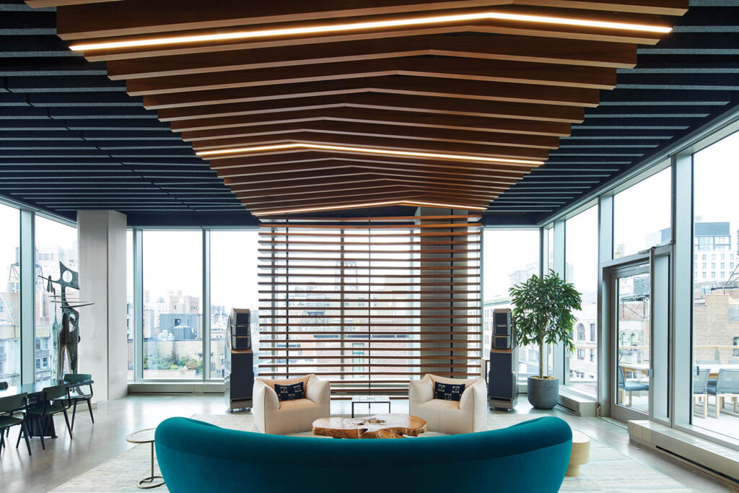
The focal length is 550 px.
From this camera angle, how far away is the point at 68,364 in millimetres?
8836

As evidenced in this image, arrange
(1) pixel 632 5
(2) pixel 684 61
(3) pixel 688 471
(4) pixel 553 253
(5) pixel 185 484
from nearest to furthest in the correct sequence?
(5) pixel 185 484 < (1) pixel 632 5 < (2) pixel 684 61 < (3) pixel 688 471 < (4) pixel 553 253

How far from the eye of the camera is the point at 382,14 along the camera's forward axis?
298 centimetres

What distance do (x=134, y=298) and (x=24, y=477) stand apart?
231 inches

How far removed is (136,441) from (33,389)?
2934 mm

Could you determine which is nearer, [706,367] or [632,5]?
[632,5]

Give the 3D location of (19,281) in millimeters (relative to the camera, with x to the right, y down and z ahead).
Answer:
(-5753, 569, 9047)

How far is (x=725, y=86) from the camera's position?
4.66m

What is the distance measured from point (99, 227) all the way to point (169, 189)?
98.2 inches

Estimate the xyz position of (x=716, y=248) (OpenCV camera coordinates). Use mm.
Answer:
(3688, 23, 5848)

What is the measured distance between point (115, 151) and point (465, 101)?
4.12 metres

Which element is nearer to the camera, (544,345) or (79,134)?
(79,134)

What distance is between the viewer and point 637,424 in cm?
665

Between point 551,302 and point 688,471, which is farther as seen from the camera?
point 551,302

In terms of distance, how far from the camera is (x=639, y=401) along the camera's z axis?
24.7ft

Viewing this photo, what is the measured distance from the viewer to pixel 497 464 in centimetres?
161

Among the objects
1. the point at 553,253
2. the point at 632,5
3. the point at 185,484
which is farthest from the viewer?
the point at 553,253

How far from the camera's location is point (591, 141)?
6.16 meters

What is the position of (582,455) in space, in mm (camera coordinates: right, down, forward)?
(1998, 1961, 5180)

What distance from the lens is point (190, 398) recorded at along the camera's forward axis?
10148mm

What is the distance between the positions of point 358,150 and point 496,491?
14.2 feet

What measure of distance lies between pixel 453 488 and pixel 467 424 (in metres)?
5.31

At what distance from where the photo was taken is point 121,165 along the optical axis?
695 centimetres
